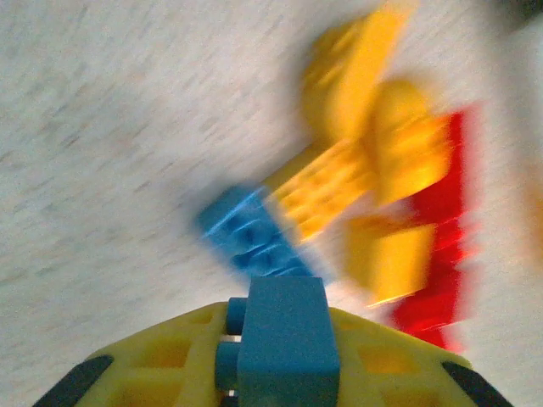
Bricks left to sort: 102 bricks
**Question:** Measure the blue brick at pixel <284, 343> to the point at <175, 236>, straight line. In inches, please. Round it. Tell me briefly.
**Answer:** The Euclidean distance from the blue brick at pixel <284, 343> to the point at <175, 236> measures 4in.

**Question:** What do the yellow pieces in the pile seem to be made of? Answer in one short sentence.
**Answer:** They seem to be made of plastic.

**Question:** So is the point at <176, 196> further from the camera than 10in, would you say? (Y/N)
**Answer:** N.

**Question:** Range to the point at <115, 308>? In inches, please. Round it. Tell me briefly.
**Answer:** Along the camera's viewing axis, the point at <115, 308> is 6in out.

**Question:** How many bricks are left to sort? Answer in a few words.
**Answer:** 102 bricks

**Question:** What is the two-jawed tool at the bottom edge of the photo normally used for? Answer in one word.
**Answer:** Gripping

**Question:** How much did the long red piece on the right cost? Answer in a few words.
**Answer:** Can't tell from the photo

